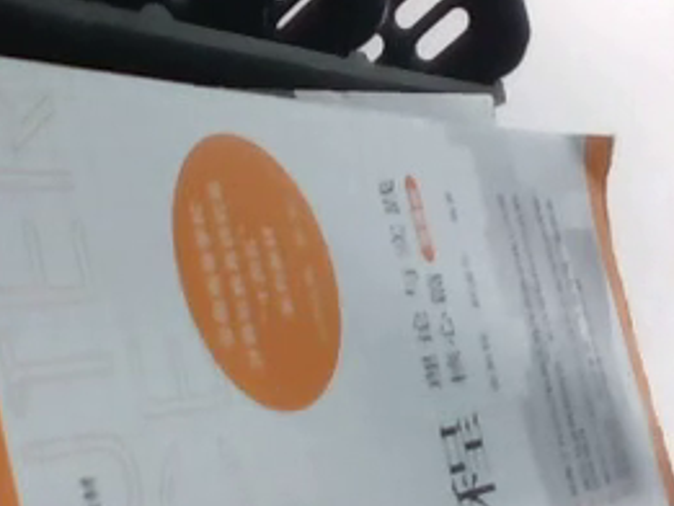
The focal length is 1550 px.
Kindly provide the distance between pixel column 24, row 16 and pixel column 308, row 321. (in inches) 3.1
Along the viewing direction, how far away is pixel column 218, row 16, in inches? 17.9
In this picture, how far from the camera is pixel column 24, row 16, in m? 0.293
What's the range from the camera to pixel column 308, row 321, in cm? 30.1
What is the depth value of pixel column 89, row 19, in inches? 12.0
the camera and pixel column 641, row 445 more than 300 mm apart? Yes
